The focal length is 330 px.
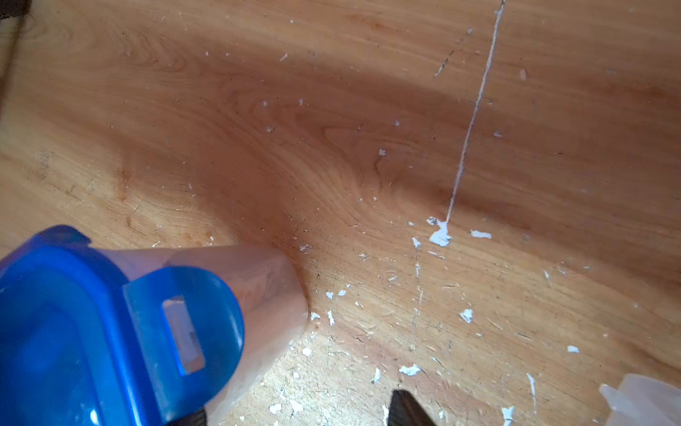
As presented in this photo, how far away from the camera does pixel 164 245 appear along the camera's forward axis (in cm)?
24.6

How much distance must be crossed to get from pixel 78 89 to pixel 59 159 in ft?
0.206

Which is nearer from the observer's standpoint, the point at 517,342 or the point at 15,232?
the point at 517,342

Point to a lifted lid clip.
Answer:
[184, 322]

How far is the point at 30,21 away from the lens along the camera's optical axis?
29.2cm

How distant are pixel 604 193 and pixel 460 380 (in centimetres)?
11.8

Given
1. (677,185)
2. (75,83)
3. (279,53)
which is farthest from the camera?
(75,83)

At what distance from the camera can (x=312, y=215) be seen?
22.0 cm

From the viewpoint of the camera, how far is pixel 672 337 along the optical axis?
0.178 m

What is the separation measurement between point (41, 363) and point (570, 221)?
234 millimetres

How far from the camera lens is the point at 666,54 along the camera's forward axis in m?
0.185

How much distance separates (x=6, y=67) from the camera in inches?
11.73

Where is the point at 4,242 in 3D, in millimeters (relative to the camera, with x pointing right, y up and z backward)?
(-332, -27, -287)

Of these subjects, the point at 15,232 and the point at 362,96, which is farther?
the point at 15,232

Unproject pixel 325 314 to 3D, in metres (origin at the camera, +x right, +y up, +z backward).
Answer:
(-0.011, -0.062, -0.215)

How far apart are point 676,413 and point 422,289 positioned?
0.121 metres

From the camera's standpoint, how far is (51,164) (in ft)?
0.913

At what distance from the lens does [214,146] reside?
240 millimetres
